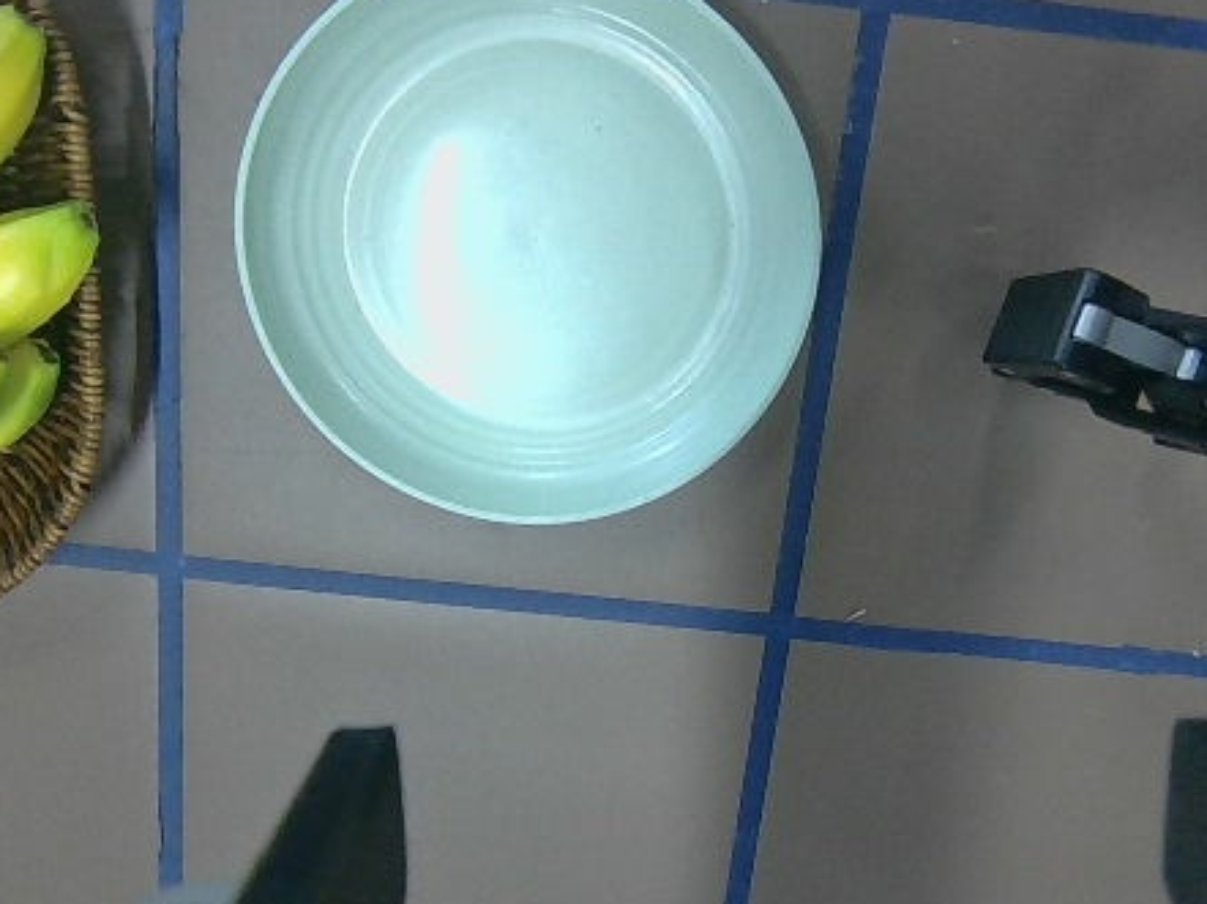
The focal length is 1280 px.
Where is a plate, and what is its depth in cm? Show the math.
Pixel: (533, 208)
Opposite edges: (236, 230), (817, 230)
Apparent size = 817 - 236 = 581 px
Physical size ~ 19.5 cm
Distance from the camera = focal length * physical size / apparent size = 1280 * 19.5 / 581 = 43.0 cm
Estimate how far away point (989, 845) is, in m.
0.54
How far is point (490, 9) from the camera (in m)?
0.42
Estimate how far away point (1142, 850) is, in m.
0.54
